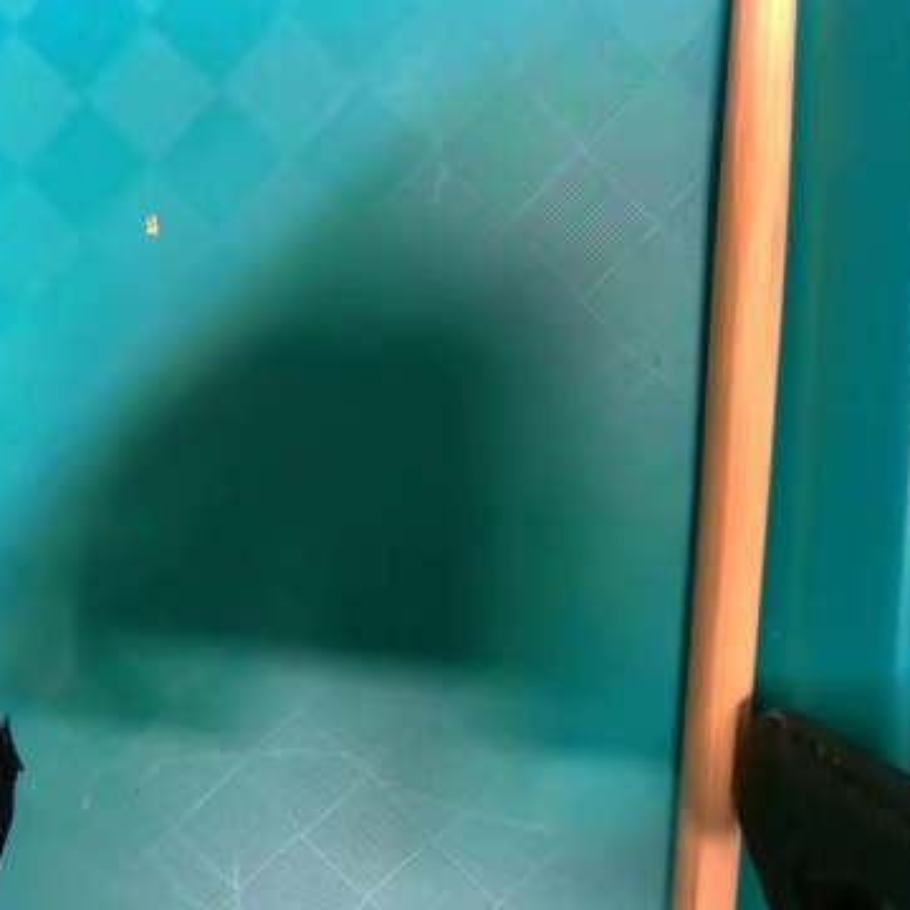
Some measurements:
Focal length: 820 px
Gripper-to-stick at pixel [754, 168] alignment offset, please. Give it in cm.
4.4cm right / 6.2cm up

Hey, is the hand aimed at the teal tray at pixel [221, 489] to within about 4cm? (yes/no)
Yes

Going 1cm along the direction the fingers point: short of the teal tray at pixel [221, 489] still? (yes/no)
Yes

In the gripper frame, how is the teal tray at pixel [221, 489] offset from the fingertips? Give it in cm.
2.0cm left / 2.1cm up / 2.5cm forward

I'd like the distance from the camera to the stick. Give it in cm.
Roughly 9.4cm

